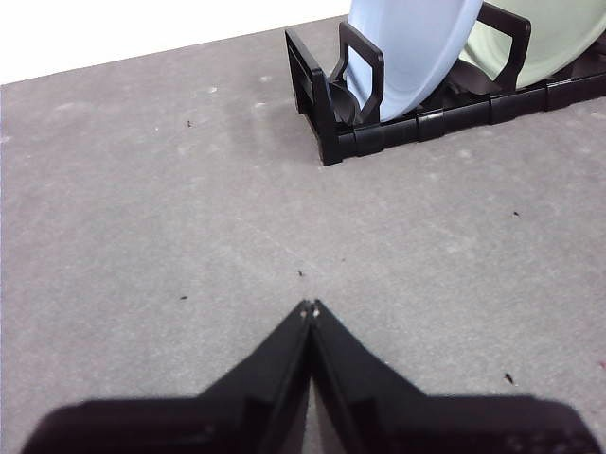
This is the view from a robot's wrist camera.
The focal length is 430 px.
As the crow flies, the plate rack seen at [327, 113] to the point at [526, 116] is 18.0 centimeters.
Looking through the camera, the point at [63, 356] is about 24.3 centimeters away.
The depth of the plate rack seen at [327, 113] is 33.6 centimeters.
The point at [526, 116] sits 37.6 centimeters from the camera.
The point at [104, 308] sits 26.6 centimeters from the camera.
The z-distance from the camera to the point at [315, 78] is 31.3 centimeters.
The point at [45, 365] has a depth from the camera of 24.0 centimeters.
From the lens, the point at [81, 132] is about 46.7 centimeters away.
